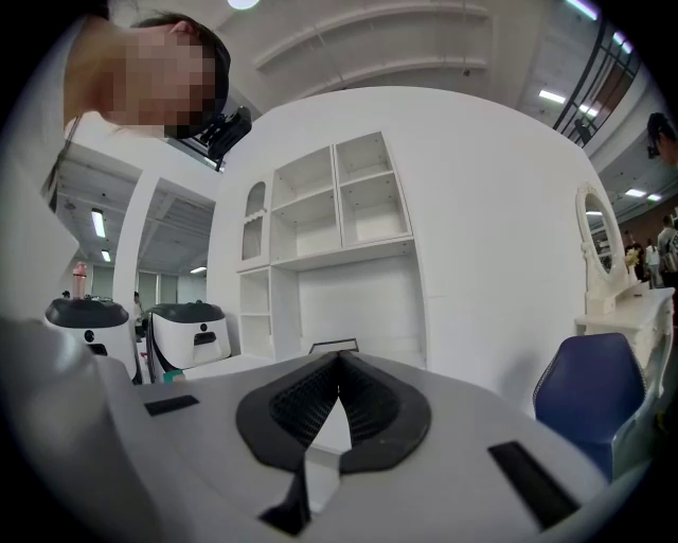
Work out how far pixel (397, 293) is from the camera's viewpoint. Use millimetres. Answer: About 770 mm.
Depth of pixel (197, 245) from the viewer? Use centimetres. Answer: About 299.8 cm.
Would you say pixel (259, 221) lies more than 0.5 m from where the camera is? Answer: Yes.
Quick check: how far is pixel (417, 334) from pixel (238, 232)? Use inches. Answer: About 46.4 in.
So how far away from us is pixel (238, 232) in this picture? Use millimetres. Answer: About 906 mm.
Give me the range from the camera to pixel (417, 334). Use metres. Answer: About 0.706 m.
